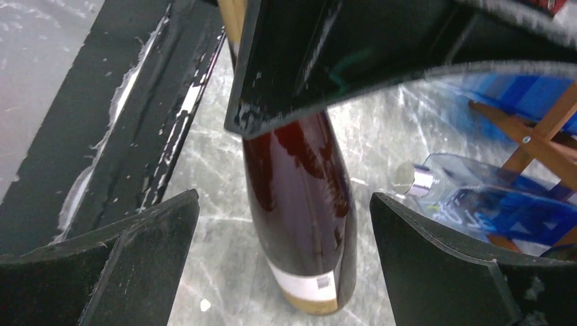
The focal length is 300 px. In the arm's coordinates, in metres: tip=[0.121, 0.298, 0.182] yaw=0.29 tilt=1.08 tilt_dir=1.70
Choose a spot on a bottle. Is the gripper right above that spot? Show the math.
Bottle: at (301, 202)
Where the gripper would land: (272, 200)
Gap right in the image ~ 0.016 m
Gap up in the image ~ -0.001 m
Image right, in the arm's axes = (cos(yaw), sin(yaw)) = (cos(0.29), sin(0.29)) = (0.958, 0.286)
Image up, in the arm's axes = (-sin(yaw), cos(yaw)) = (-0.286, 0.958)
Move = gap right * image right + gap up * image up = 0.016 * (0.958, 0.286) + (-0.001) * (-0.286, 0.958) = (0.016, 0.004) m
Target = tip + move = (0.121, 0.298) + (0.016, 0.004) = (0.137, 0.302) m
Length of the move = sqrt(0.016**2 + 0.004**2) = 0.016 m
Lined up (within 0.02 m)? 0.016 < 0.02, so yes
